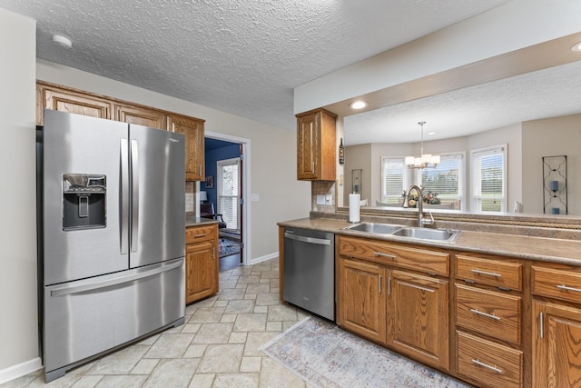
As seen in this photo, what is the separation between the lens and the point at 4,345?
157 centimetres

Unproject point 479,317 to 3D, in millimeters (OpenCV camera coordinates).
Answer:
(1162, 758, 1444)

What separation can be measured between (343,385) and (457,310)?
0.89 metres

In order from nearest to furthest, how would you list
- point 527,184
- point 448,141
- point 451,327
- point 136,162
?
point 451,327
point 136,162
point 527,184
point 448,141

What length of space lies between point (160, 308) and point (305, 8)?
2.64 m

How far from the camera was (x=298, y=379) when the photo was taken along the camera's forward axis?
1584mm

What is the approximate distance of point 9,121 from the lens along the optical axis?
160 cm

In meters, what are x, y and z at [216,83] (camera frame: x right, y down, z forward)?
(-0.86, -1.28, 2.72)

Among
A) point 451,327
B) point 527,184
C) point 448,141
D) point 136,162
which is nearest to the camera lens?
point 451,327

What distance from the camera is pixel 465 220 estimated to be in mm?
2055

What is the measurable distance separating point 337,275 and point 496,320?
1.09 m

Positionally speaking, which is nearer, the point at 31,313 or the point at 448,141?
the point at 31,313

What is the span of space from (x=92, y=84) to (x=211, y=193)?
469 centimetres

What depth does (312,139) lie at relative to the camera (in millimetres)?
2799

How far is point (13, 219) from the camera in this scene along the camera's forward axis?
160 cm

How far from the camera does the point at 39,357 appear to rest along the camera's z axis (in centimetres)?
171

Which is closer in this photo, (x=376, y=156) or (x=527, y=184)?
(x=527, y=184)

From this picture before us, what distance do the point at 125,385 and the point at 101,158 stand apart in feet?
5.13

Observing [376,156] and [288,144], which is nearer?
[288,144]

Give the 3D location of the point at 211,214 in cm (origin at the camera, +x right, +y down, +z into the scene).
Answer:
(-207, 55, 619)

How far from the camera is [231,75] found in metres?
2.56

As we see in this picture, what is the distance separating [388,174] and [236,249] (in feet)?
14.9

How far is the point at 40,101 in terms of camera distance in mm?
1873
